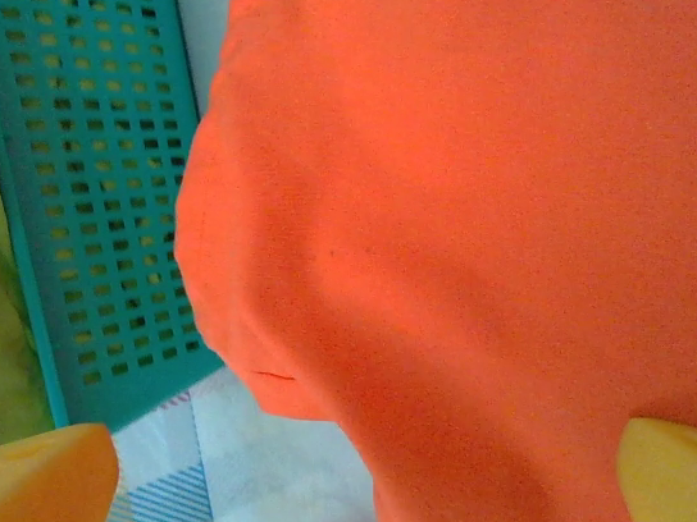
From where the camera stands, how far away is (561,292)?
105 millimetres

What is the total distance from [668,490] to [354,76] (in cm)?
11.5

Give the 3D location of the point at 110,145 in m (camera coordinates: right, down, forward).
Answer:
(-0.123, -0.060, 0.260)

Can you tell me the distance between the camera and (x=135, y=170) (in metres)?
0.268

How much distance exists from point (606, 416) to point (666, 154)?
0.171 ft

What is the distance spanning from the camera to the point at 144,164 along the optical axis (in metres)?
0.272

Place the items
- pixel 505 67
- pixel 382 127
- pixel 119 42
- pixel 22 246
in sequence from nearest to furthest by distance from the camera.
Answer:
1. pixel 505 67
2. pixel 382 127
3. pixel 22 246
4. pixel 119 42

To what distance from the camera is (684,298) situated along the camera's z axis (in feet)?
0.280

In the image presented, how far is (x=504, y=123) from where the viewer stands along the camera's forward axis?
109mm

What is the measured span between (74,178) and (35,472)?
20.6 cm

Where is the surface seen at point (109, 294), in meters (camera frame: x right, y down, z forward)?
(-0.121, 0.017, 0.255)

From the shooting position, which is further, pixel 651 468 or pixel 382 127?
pixel 382 127

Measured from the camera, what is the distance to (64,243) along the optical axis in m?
0.240

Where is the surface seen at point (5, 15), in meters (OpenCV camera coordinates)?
(-0.156, -0.112, 0.230)

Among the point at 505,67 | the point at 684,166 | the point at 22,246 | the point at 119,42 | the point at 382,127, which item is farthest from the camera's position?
the point at 119,42

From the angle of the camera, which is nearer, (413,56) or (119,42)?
(413,56)

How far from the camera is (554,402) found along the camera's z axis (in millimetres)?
107

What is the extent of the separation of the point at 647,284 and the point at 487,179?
40 mm

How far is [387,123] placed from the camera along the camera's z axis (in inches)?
5.16

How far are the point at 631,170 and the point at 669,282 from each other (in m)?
0.021

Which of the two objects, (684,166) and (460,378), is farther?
(460,378)

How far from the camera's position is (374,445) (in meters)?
0.130

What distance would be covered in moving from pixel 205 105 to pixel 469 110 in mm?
215
